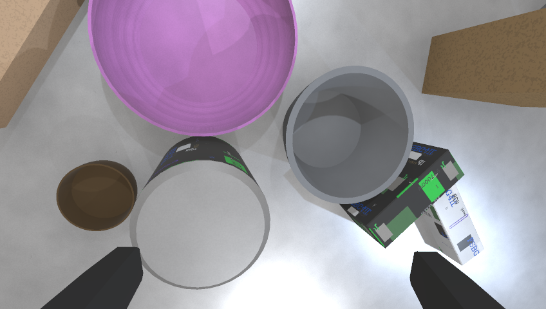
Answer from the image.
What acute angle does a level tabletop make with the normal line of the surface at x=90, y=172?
about 90 degrees
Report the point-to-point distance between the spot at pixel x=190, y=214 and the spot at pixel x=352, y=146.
about 0.179 m
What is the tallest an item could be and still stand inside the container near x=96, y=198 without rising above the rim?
about 0.019 m
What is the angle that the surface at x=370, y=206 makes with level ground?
about 90 degrees
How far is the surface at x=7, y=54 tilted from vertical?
about 90 degrees
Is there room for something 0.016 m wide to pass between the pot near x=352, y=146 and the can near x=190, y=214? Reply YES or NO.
YES
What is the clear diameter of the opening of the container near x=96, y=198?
about 0.050 m
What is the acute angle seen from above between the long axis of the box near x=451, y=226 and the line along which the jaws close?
about 58 degrees
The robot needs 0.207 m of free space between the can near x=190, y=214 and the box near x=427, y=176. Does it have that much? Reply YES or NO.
NO
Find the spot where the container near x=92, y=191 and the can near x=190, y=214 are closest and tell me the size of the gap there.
about 0.014 m
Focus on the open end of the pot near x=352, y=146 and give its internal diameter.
about 0.094 m
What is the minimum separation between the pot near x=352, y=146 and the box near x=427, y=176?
about 0.017 m
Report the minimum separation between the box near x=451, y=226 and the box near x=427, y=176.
about 0.017 m
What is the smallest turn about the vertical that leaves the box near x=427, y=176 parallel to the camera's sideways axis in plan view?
about 40 degrees
